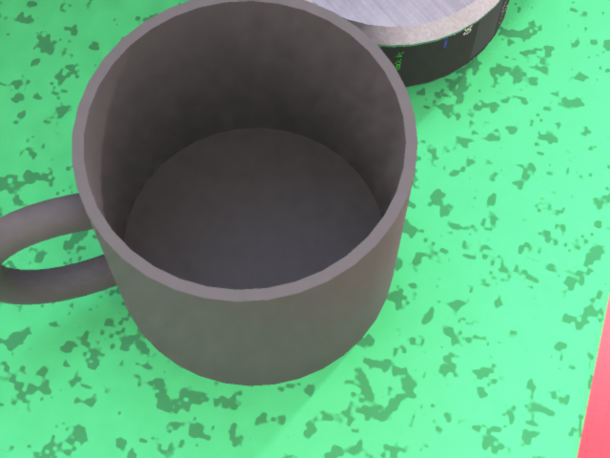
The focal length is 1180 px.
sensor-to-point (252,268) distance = 0.361 meters
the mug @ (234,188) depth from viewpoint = 0.372 meters
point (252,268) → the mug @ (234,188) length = 0.028 meters
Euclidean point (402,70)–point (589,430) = 0.967 meters
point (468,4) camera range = 0.359 meters
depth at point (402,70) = 0.371 meters
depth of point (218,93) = 0.356 meters
